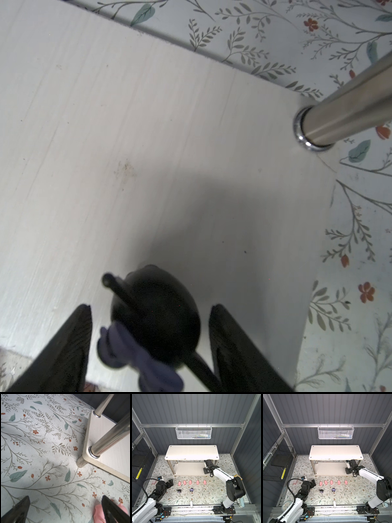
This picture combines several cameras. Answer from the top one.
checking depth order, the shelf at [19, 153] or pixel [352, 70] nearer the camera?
shelf at [19, 153]
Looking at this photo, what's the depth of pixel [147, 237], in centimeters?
12.8
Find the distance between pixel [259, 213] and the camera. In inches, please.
5.8
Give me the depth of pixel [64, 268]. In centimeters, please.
11.4
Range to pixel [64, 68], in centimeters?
12.6
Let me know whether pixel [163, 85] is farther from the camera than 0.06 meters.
Yes.
